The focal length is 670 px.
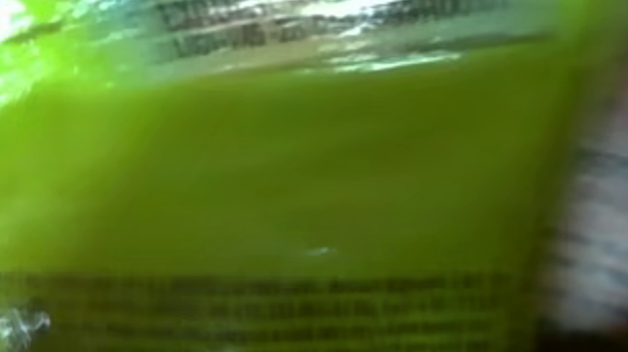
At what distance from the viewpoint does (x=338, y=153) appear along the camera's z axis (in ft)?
0.22

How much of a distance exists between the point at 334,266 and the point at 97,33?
37 millimetres

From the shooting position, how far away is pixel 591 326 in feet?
0.27

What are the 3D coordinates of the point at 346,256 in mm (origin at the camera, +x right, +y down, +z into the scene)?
(3, 8, 70)

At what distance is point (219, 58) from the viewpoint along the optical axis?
7.0cm

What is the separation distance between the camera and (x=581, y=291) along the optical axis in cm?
8.1

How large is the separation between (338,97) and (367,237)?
0.048ft

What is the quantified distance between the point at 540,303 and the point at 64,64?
64mm

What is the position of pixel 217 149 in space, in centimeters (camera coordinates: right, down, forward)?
(-1.0, -0.3, 7.1)

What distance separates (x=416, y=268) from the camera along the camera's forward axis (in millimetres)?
70

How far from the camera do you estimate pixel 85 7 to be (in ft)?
0.24

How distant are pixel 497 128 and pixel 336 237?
0.02 metres

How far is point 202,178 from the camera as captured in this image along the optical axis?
0.07 metres

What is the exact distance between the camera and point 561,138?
68mm

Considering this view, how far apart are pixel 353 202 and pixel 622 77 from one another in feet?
0.09

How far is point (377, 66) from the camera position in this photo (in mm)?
66

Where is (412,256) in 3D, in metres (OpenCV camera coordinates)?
(0.010, 0.008, 0.069)
